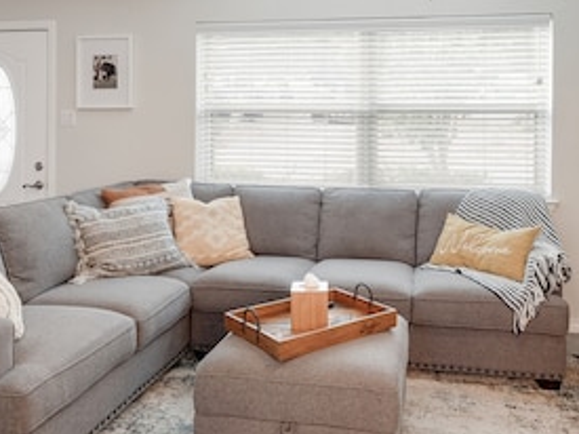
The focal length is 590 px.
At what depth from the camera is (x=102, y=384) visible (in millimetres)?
2640

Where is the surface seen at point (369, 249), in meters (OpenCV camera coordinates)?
(0.51, 0.19, 3.77)

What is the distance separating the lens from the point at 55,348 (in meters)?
2.37

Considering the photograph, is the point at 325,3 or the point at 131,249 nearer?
the point at 131,249

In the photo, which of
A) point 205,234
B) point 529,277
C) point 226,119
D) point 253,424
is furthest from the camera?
point 226,119

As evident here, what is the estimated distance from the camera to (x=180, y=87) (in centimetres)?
449

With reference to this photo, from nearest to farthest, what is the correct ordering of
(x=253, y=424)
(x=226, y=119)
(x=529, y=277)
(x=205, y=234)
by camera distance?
(x=253, y=424) < (x=529, y=277) < (x=205, y=234) < (x=226, y=119)

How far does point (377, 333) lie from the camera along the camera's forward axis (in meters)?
2.49

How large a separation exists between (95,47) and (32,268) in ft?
7.19

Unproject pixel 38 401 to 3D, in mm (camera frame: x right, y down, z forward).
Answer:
(-830, 597, 2170)

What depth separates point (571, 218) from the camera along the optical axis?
3.87 metres

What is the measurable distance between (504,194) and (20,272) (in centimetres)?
273

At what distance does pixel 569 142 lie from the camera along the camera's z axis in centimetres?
381

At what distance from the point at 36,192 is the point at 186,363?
2237 mm

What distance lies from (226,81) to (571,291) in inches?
112

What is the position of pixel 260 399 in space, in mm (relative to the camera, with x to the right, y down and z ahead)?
(-95, 623, 2223)

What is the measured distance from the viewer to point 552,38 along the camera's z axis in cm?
376

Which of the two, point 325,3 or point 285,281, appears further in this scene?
point 325,3

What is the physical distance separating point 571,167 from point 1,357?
3385 mm

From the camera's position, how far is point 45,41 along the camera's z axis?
4676 mm

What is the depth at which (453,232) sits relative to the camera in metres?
3.53

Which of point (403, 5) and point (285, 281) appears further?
point (403, 5)

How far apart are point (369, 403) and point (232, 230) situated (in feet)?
6.13
